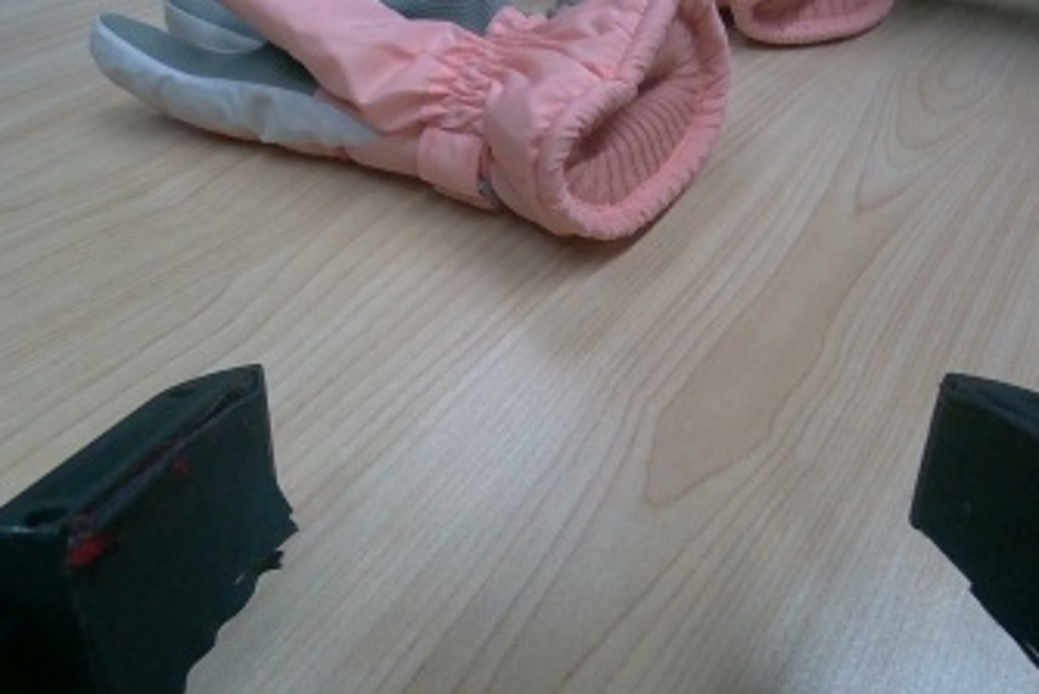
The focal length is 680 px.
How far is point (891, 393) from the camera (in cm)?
15.8
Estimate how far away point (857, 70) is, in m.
0.27
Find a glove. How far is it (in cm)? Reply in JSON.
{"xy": [552, 116], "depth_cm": 16.9}
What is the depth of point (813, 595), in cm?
12.6
